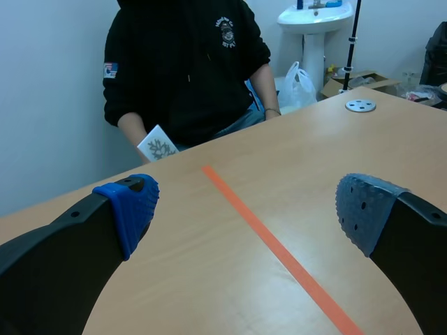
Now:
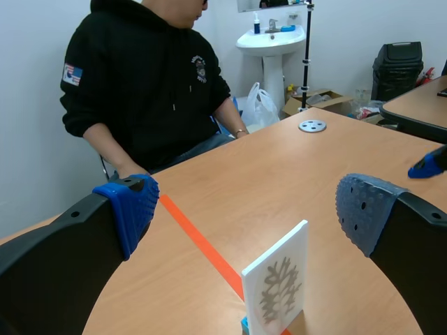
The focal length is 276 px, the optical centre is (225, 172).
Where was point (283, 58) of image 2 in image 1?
[326, 37]
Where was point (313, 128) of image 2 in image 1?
[361, 108]
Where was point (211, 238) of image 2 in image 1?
[255, 209]
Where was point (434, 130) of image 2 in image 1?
out of view
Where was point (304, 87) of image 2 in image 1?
[348, 67]
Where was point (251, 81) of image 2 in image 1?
[290, 60]
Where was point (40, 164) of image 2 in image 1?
[86, 132]
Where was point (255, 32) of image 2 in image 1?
[298, 8]
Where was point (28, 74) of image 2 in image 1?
[79, 43]
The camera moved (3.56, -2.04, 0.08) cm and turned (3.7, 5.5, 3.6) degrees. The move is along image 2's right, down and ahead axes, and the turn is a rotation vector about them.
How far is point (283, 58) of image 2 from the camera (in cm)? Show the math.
Match in image 1: (326, 37)
Lens distortion: small
Without the rotation = (326, 37) rotated by (-3.7, -5.5, -3.6) degrees = (287, 57)
Disparity in x = 287 − 283 = 4 px, too small to triangulate
Estimated depth ≈ 240.6 cm
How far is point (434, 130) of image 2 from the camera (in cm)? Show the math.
Match in image 1: out of view, so can't triangulate
Estimated depth ≈ 70.9 cm
